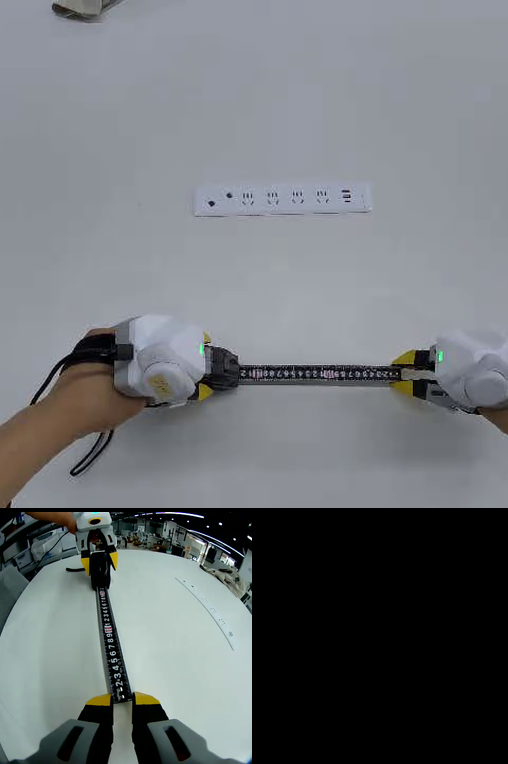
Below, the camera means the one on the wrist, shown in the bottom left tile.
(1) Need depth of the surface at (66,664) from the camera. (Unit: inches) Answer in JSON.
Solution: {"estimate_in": 5.5}
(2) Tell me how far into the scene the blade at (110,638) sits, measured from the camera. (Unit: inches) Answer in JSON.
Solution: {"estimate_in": 6.1}
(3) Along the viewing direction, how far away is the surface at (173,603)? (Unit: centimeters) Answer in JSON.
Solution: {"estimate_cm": 23.3}
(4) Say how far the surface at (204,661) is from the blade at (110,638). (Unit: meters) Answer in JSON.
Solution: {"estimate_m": 0.166}
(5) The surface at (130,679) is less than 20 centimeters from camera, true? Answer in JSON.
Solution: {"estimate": true}
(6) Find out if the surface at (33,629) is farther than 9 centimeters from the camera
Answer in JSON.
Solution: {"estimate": true}
